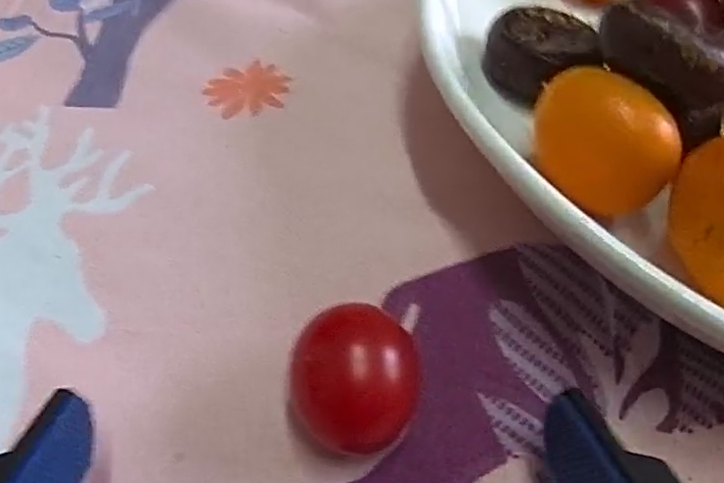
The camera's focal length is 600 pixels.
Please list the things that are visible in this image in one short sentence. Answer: The image shows a red tomato, a white dish holding orange and dark brown items, a patterned cloth, and the blue and black tips of a gripper.
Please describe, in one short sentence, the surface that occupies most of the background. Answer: The surface is covered with a pale pink material printed with animal, tree and flower designs.
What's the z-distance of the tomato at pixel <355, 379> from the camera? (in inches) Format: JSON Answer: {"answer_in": 4.5}
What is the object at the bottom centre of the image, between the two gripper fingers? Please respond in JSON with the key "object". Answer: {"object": "red cherry tomato"}
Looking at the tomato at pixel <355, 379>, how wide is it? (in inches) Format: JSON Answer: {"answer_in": 1.1}
